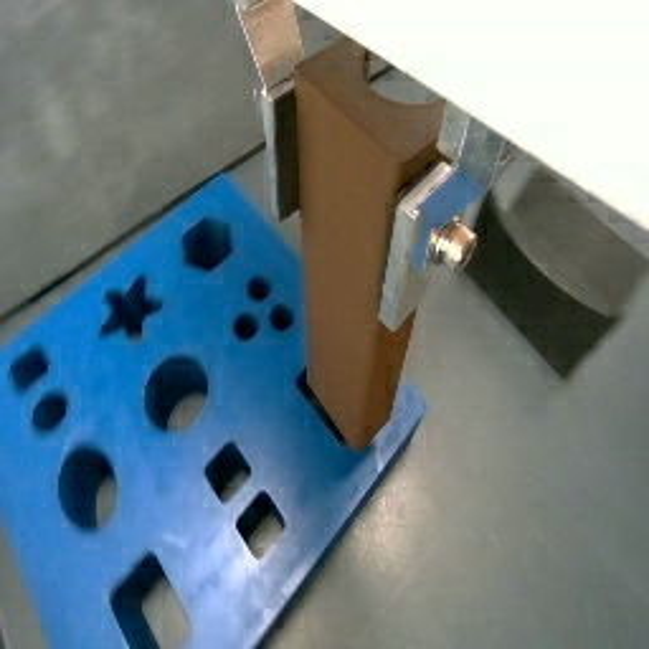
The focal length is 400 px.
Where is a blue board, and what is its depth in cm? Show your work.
Pixel: (234, 505)
Edges: (51, 311), (296, 589)
Size in the image = sqrt((296 - 51)**2 + (589 - 311)**2) = 371 px
Physical size ~ 22.9 cm
Distance = focal length * physical size / size in the image = 400 * 22.9 / 371 = 24.7 cm
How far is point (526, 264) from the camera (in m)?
0.314
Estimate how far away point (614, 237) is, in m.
0.348
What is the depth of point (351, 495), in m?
0.242
